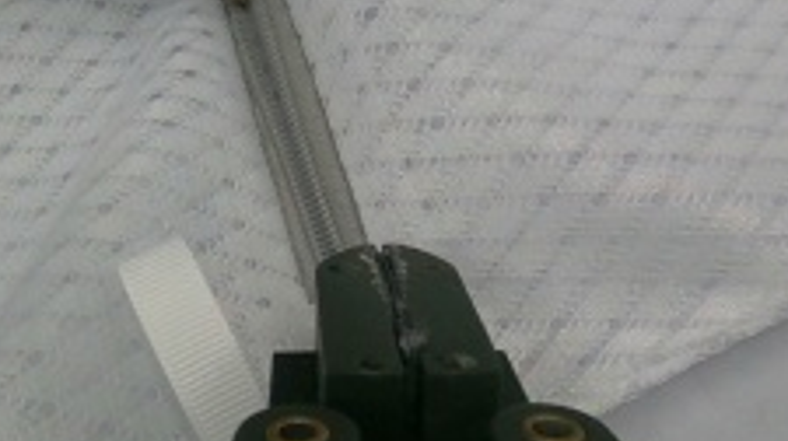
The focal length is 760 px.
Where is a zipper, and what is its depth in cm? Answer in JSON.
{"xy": [285, 117], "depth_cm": 12.3}
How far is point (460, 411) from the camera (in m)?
0.073
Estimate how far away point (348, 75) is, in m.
0.129
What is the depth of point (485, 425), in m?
0.073
